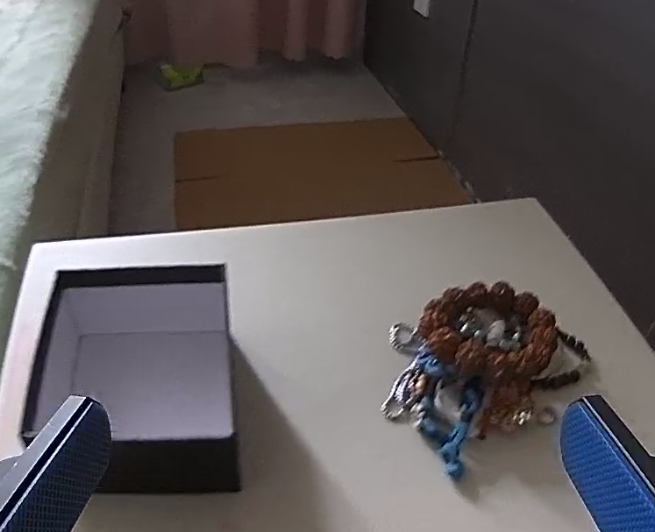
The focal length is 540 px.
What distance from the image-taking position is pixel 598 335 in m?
0.354

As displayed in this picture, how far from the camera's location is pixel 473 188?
124.3cm

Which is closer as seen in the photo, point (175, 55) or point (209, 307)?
point (209, 307)

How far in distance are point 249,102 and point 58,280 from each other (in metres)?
1.366

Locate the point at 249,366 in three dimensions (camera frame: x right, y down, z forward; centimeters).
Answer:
(-4.8, 6.2, 32.6)

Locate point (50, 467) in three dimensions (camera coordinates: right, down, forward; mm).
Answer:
(-47, 35, 79)

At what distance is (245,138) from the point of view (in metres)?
1.394

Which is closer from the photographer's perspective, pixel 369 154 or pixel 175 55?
pixel 369 154

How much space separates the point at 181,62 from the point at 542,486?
5.406ft

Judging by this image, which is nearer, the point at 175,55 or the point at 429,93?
the point at 429,93

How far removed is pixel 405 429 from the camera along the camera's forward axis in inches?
11.78

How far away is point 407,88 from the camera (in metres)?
1.520

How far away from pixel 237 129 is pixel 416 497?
1.304m

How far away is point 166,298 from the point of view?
31.5 centimetres

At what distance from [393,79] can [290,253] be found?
4.407 feet

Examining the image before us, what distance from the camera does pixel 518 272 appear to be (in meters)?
0.401

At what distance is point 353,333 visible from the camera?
353 mm

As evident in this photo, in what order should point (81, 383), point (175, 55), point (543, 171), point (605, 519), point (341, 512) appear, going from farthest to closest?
point (175, 55) > point (543, 171) > point (81, 383) > point (341, 512) > point (605, 519)

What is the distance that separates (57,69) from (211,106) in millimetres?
878

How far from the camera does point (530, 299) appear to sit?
1.115 feet

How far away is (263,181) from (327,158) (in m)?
0.190

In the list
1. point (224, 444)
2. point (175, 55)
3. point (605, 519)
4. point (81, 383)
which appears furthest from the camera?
point (175, 55)

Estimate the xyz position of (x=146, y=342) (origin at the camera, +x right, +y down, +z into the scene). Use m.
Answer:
(-0.115, 0.049, 0.329)
